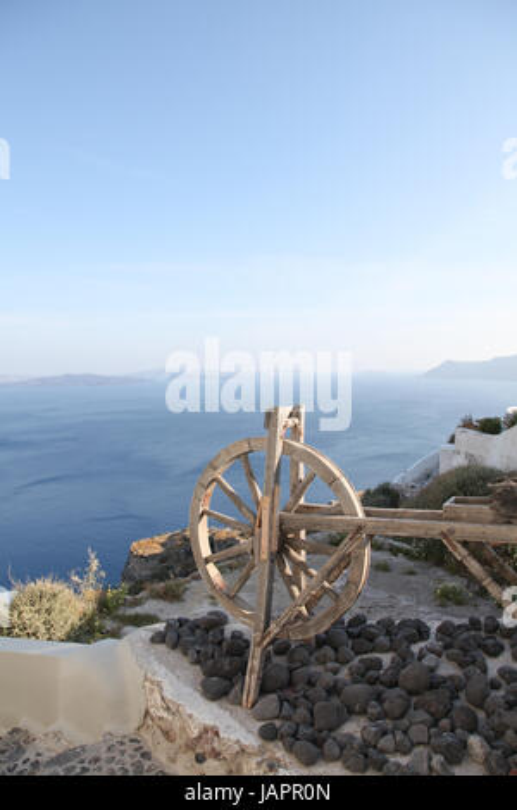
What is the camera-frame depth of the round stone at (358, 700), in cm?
459.8
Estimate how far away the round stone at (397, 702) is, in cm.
444.5
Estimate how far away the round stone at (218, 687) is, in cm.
488.3
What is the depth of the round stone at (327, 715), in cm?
442.6
